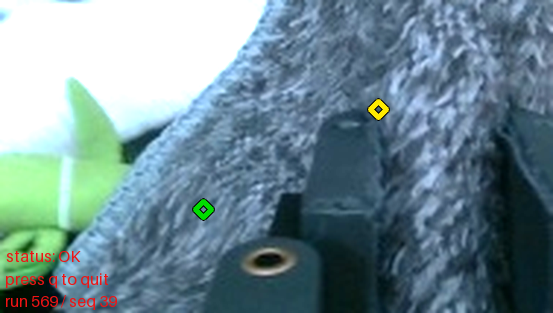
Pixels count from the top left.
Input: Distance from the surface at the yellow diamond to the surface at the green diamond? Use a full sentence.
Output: The estimated distance from the surface at the yellow diamond to the surface at the green diamond is 0.032 m.
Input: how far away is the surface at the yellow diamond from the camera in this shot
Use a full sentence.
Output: The surface at the yellow diamond lies at roughly 0.099 m from the camera.
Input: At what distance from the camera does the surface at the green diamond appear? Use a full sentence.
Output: The surface at the green diamond sits 0.106 m from the camera.
